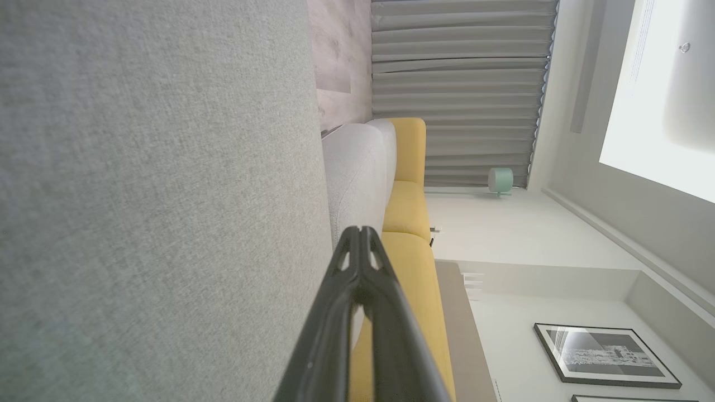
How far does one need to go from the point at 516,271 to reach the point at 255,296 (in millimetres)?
2174

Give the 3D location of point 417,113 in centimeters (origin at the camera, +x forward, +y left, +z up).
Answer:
(342.5, -75.3, 124.9)

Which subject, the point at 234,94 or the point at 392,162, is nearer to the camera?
the point at 234,94

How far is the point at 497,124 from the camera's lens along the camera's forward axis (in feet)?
10.878

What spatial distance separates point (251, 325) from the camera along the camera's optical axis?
0.189m

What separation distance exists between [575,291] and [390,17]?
3.285 meters

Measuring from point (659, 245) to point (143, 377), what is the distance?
2.973m

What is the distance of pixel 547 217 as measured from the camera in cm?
267.8

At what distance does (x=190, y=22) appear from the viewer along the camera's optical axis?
0.132 metres

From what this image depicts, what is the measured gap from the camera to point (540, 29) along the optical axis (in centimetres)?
288.6

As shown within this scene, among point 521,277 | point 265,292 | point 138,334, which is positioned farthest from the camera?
point 521,277

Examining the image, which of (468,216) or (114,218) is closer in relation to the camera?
(114,218)

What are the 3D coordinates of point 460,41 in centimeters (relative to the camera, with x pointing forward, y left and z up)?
(305.8, -117.2, 196.0)

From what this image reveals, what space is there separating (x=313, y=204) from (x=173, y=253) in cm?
19.0

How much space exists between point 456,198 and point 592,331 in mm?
1919

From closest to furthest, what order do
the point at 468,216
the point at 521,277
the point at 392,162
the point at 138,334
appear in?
the point at 138,334, the point at 521,277, the point at 392,162, the point at 468,216

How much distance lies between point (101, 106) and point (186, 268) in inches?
3.08

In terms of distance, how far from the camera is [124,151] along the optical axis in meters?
0.104

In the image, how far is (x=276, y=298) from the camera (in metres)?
0.222

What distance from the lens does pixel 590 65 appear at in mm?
2689

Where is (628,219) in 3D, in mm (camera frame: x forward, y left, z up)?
(2226, -2299, -55)

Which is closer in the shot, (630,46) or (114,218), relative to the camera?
(114,218)

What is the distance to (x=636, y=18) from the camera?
2043 mm
